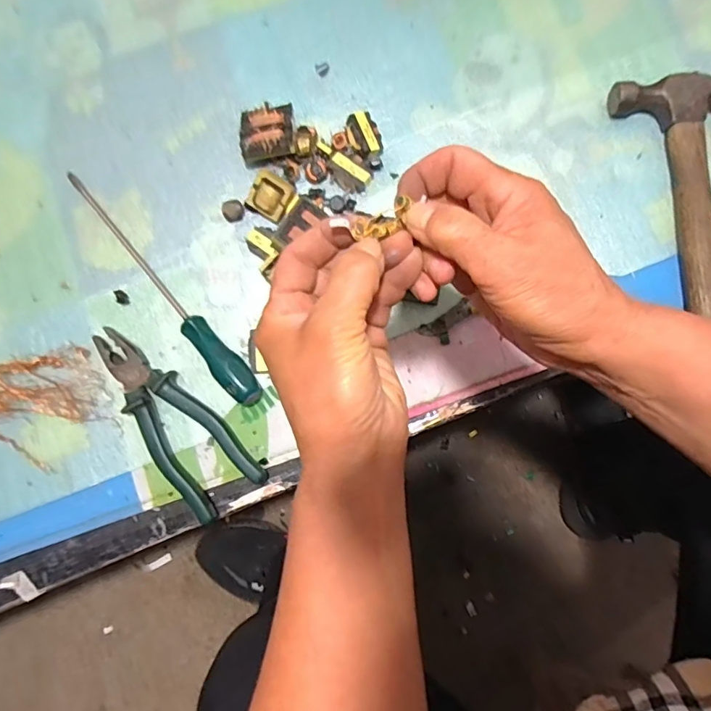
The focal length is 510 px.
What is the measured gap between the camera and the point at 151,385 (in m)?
0.46

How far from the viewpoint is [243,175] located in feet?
1.62

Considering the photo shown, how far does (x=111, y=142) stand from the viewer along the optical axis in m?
0.51

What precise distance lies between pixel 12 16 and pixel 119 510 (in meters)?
0.51

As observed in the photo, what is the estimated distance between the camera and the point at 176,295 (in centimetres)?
48.6

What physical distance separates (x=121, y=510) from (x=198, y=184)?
318mm

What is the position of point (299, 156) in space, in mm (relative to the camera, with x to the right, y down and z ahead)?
(-53, -188, 485)

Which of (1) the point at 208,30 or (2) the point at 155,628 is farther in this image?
(2) the point at 155,628

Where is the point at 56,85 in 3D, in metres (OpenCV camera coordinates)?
(-0.301, -0.272, 0.516)

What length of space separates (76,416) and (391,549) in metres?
0.36

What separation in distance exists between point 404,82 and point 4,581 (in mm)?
598

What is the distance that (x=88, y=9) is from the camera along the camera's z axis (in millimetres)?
524

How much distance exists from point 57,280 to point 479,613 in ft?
2.18

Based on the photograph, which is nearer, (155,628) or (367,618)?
(367,618)

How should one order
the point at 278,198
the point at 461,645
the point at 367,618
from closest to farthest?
the point at 367,618 → the point at 278,198 → the point at 461,645

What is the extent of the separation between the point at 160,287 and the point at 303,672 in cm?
36.8

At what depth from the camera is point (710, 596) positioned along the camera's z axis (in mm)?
369

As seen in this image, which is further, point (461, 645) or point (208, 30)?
point (461, 645)

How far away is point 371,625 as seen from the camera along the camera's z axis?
22.7cm

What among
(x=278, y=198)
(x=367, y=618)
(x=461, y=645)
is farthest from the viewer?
(x=461, y=645)

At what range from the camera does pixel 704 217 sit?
444 mm

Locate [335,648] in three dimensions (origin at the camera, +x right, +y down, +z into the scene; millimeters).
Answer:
(-8, 126, 222)

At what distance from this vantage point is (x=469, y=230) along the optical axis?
9.05 inches
